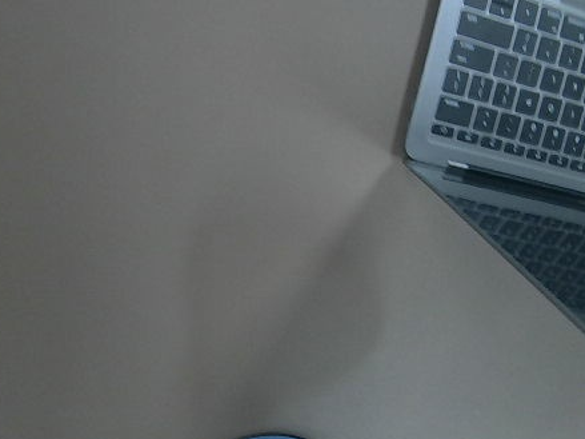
From the viewpoint of this photo, point x=491, y=431 is 467 millimeters away.
Point x=500, y=79 lies at a distance from point x=568, y=110 of about 59 millimeters.
The distance separating point x=21, y=138 and point x=301, y=387 is roughly 230 millimeters.
The distance between the camera and point x=256, y=227 comes out to 384 millimeters.
The distance between the camera and point x=301, y=387 comes out to 413 millimeters.
Point x=568, y=110 appears at a camera distance of 424 millimeters.
